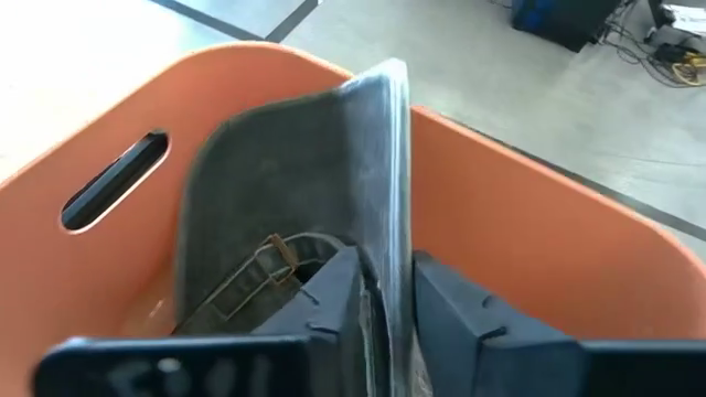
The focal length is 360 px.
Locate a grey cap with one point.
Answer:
(297,210)

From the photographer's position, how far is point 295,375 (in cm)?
3.6

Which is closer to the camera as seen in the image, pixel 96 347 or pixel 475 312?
pixel 96 347

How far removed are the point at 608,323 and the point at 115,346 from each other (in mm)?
238

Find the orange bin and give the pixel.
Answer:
[551,210]

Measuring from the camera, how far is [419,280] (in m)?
0.089

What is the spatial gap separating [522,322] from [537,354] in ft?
0.069

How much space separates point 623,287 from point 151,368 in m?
0.227

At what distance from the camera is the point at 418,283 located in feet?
0.296

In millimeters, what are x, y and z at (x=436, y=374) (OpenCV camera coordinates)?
(18, 39, 81)

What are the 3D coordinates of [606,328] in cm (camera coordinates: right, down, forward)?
(14.1, 7.1, 19.9)

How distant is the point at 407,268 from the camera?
0.315 feet

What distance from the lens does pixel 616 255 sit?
188 mm

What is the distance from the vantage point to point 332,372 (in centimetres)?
4.6

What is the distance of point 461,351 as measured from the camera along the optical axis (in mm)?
66

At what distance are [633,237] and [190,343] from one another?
215mm

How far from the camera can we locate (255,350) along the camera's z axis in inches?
1.38

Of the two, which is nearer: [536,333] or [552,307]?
[536,333]
